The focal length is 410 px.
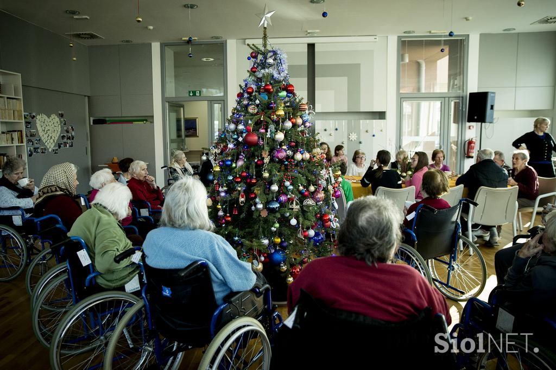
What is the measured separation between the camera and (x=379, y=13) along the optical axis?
7070 mm

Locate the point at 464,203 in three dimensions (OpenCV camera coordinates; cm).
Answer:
(221, 22, 482)

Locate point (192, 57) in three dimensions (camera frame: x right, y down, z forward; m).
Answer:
(-1.94, -2.89, 9.20)

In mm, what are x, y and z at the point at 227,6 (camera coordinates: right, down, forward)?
(-816, -2898, 6602)

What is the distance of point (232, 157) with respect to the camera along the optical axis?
3330mm

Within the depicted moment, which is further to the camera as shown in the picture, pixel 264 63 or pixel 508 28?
pixel 508 28

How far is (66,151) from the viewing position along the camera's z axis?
8578 millimetres

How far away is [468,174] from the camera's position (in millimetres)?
4953

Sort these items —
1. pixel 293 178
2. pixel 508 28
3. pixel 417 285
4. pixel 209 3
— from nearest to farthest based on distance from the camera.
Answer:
pixel 417 285 → pixel 293 178 → pixel 209 3 → pixel 508 28

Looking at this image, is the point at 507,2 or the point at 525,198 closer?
the point at 525,198

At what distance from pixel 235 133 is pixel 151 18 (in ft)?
16.3

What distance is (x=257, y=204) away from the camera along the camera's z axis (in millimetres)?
3076

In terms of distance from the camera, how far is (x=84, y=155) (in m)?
9.23

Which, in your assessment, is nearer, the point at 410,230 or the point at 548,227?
the point at 548,227

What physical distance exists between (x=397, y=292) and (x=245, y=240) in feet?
6.09

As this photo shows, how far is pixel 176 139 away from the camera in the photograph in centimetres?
959

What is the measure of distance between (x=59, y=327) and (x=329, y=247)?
2.08m

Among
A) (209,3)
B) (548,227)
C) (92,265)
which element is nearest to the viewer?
(548,227)

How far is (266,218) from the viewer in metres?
3.18

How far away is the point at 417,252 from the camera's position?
323cm

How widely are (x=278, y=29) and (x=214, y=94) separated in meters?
2.09

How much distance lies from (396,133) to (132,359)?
7616mm

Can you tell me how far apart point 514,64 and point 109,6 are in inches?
315
